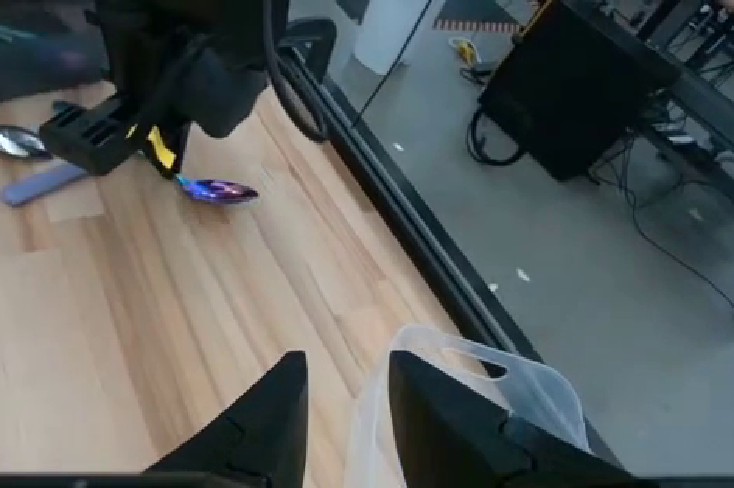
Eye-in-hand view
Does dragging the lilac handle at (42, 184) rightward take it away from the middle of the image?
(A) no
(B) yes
(A) no
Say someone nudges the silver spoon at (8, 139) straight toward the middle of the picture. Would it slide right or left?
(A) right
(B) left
(A) right
